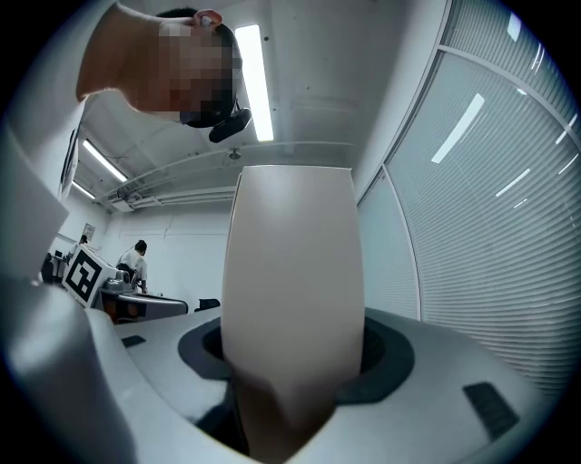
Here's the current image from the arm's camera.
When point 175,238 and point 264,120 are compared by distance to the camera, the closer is point 264,120.
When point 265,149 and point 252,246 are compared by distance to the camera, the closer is point 252,246.
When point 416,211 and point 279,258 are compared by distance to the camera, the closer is point 279,258.
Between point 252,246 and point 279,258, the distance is 1.5 cm.
